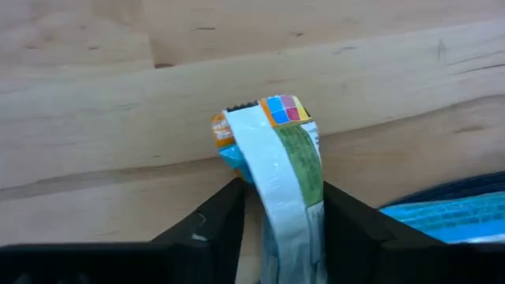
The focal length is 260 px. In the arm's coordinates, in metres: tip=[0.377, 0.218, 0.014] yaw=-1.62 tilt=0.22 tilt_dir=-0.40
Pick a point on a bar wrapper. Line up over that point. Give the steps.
Bar wrapper: at (281, 170)
Spot straight below the gripper: (278, 188)
Error right in the picture: about -0.003 m
Error up in the picture: about 0.014 m
Picture right, in the arm's axes = (cos(yaw), sin(yaw)) = (cos(-1.62), sin(-1.62)) = (-0.049, -0.999)
Picture up, in the arm's axes = (-sin(yaw), cos(yaw)) = (0.999, -0.049)
Move = error right * picture right + error up * picture up = -0.003 * (-0.049, -0.999) + 0.014 * (0.999, -0.049) = (0.014, 0.002) m
Target = tip + move = (0.377, 0.218) + (0.014, 0.002) = (0.391, 0.220) m
Distance to move = sqrt(0.014^2 + 0.002^2) = 0.014 m
Lined up already (within 0.02 m)? 0.014 < 0.02, so yes
